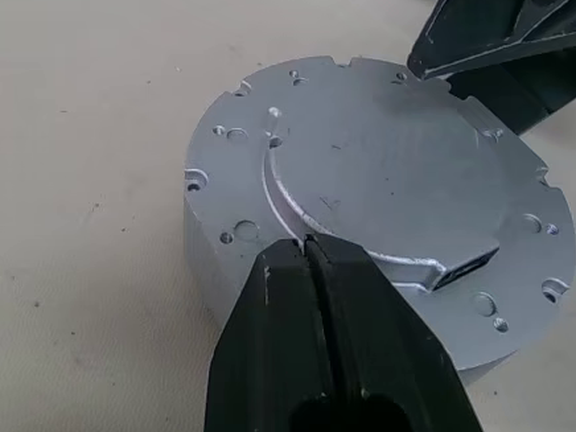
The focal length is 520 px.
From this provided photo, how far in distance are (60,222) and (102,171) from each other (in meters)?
0.021

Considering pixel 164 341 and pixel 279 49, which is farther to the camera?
pixel 279 49

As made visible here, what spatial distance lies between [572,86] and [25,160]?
0.532ft

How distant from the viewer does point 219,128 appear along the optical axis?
0.126m

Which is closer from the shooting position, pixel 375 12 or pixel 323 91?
pixel 323 91

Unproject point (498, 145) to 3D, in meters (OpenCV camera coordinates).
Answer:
(0.051, -0.017, 0.131)

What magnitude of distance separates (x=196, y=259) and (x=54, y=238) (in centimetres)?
4.4

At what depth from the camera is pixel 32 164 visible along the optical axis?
151mm

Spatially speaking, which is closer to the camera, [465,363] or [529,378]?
[465,363]

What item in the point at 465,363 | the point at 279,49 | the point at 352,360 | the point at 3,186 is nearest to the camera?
the point at 352,360

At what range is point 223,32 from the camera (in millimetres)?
207

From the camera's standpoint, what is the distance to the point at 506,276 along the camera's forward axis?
11.3 centimetres

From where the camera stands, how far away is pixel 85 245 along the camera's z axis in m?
0.140

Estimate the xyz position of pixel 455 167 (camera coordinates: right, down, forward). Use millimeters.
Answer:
(39, -11, 124)

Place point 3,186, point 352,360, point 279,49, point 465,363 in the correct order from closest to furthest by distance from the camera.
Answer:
point 352,360 < point 465,363 < point 3,186 < point 279,49

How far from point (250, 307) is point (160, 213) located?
84mm

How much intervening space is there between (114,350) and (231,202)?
4.8 cm

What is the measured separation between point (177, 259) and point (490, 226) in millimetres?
80

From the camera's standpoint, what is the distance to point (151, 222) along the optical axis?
0.149 metres

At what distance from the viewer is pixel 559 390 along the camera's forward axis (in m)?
0.144

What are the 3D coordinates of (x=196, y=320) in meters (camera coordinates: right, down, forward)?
(-0.024, 0.027, 0.135)

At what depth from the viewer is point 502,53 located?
0.126 metres

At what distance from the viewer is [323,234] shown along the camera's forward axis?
104mm
